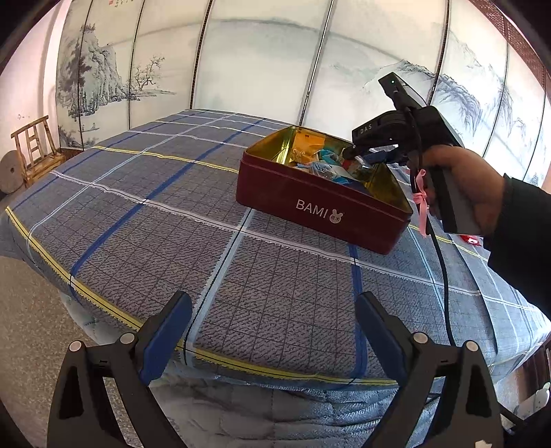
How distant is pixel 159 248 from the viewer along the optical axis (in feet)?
0.472

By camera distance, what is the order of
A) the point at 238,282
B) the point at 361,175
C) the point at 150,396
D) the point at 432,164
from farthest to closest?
the point at 361,175 → the point at 432,164 → the point at 238,282 → the point at 150,396

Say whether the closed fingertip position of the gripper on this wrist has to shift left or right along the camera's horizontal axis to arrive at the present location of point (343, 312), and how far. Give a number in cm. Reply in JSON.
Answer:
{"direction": "right", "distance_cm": 4.9}

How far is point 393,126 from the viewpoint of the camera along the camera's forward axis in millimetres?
182

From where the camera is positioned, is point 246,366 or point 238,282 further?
point 238,282

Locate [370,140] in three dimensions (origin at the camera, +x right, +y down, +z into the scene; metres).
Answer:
(0.120, -0.116, 0.226)

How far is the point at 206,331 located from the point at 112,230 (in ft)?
0.397

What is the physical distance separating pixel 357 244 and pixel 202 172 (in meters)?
0.201

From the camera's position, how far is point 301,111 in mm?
749

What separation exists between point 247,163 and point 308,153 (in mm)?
159

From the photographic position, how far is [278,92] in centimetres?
71.2

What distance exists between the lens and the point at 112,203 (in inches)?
6.64

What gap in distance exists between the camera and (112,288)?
10.7 cm

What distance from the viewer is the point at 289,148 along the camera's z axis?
0.381m

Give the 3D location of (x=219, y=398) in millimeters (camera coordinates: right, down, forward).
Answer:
(-49, 148, 144)

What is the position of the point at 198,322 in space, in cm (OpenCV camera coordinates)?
(-4.4, 5.1, 11.0)

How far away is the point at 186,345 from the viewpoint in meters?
0.101

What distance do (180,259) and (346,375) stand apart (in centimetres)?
13.6

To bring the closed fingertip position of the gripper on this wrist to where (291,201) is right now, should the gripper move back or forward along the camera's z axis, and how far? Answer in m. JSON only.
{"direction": "forward", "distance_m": 0.063}

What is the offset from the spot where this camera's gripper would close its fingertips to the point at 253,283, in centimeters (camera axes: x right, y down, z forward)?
(-1.4, -0.1, 1.1)

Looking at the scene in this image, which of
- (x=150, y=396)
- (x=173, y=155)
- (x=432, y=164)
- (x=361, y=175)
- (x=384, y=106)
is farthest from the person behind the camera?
(x=384, y=106)

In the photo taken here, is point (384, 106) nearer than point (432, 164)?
No

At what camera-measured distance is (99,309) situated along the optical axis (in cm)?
10.0

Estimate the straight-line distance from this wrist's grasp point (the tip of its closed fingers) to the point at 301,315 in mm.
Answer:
25

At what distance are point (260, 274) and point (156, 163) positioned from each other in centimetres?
22.2

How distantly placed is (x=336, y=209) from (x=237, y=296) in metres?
0.114

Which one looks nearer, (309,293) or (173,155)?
(309,293)
